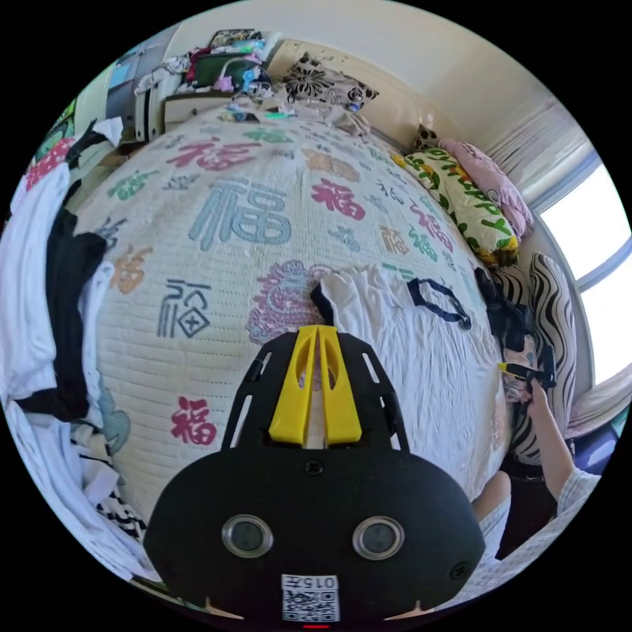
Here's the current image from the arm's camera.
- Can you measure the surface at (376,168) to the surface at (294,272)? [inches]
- 31.8 inches
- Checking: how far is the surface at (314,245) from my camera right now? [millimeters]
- 322 millimeters
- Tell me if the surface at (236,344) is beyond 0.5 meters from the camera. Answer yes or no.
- no
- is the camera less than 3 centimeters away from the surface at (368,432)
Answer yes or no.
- no
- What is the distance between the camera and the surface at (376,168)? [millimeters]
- 661 millimeters
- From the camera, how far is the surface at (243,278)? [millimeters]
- 248 millimeters
